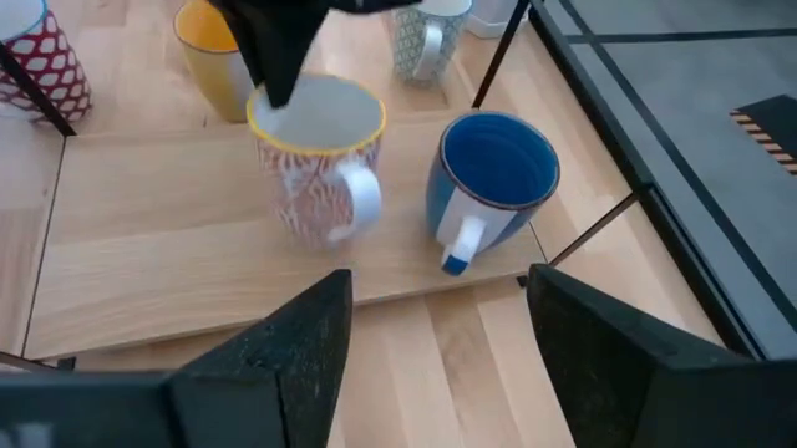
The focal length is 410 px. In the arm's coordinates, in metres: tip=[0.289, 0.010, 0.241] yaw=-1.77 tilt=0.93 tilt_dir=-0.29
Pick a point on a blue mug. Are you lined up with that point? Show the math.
Blue mug: pixel (488, 176)
Where the gripper would land if lowered vertically: (377, 413)
Error right in the image ≈ 0.080 m
Error up in the image ≈ 0.167 m
Image right, in the arm's axes = (cos(yaw), sin(yaw)) = (cos(-1.77), sin(-1.77)) = (-0.198, -0.980)
Image up, in the arm's axes = (-sin(yaw), cos(yaw)) = (0.980, -0.198)
Move = error right × image right + error up × image up = 0.080 × (-0.198, -0.980) + 0.167 × (0.980, -0.198) = (0.148, -0.111) m
Goal = tip + move = (0.289, 0.010) + (0.148, -0.111) = (0.437, -0.101) m
Distance to move = √(0.148² + (-0.111)²) = 0.185 m
Lined up (within 0.02 m)? 0.185 ≥ 0.02, so no
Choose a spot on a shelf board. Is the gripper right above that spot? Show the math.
Shelf board: pixel (188, 250)
Where the gripper would land if lowered vertically: (377, 413)
Error right in the image ≈ -0.154 m
Error up in the image ≈ 0.107 m
Image right, in the arm's axes = (cos(yaw), sin(yaw)) = (cos(-1.77), sin(-1.77)) = (-0.198, -0.980)
Image up, in the arm's axes = (-sin(yaw), cos(yaw)) = (0.980, -0.198)
Move = error right × image right + error up × image up = -0.154 × (-0.198, -0.980) + 0.107 × (0.980, -0.198) = (0.135, 0.130) m
Goal = tip + move = (0.289, 0.010) + (0.135, 0.130) = (0.424, 0.140) m
Distance to move = √(0.135² + 0.130²) = 0.187 m
Lined up (within 0.02 m)? 0.187 ≥ 0.02, so no
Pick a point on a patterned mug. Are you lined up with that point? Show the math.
Patterned mug: pixel (318, 154)
Where the gripper would land if lowered vertically: (377, 413)
Error right in the image ≈ -0.048 m
Error up in the image ≈ 0.106 m
Image right, in the arm's axes = (cos(yaw), sin(yaw)) = (cos(-1.77), sin(-1.77)) = (-0.198, -0.980)
Image up, in the arm's axes = (-sin(yaw), cos(yaw)) = (0.980, -0.198)
Move = error right × image right + error up × image up = -0.048 × (-0.198, -0.980) + 0.106 × (0.980, -0.198) = (0.113, 0.026) m
Goal = tip + move = (0.289, 0.010) + (0.113, 0.026) = (0.402, 0.036) m
Distance to move = √(0.113² + 0.026²) = 0.116 m
Lined up (within 0.02 m)? 0.116 ≥ 0.02, so no
